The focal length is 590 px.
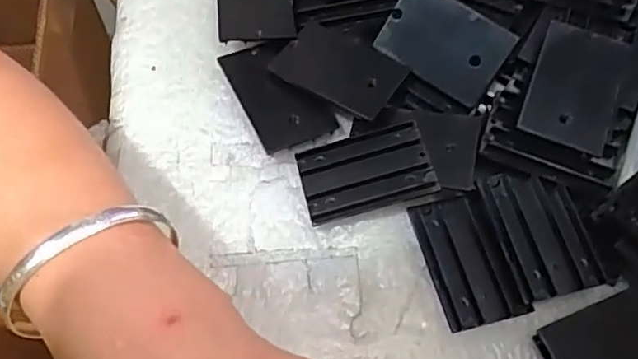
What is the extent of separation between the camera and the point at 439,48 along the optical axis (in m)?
0.265

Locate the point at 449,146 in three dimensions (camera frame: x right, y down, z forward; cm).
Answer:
(5.6, -1.4, 25.6)

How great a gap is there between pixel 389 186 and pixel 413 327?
5.7cm

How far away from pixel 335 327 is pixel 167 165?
10.0cm

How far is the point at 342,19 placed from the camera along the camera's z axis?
285 millimetres

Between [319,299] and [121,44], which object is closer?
[319,299]

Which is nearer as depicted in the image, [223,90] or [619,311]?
[619,311]

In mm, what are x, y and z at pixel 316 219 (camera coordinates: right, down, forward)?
(-1, 17, 248)

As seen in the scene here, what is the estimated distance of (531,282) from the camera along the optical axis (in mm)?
234

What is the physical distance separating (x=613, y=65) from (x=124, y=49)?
0.221m

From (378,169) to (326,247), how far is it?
39 mm

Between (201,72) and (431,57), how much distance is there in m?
0.106

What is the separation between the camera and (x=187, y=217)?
0.813ft

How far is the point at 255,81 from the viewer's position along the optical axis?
27.4 cm

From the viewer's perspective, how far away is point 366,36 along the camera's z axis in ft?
0.913

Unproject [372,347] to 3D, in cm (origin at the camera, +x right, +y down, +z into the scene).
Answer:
(2.1, 6.5, 23.0)

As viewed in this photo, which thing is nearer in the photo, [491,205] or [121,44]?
[491,205]

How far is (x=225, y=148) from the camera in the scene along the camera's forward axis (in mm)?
263

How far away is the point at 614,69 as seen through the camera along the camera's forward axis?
0.252 m

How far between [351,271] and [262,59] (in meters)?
0.108

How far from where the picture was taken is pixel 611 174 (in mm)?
249
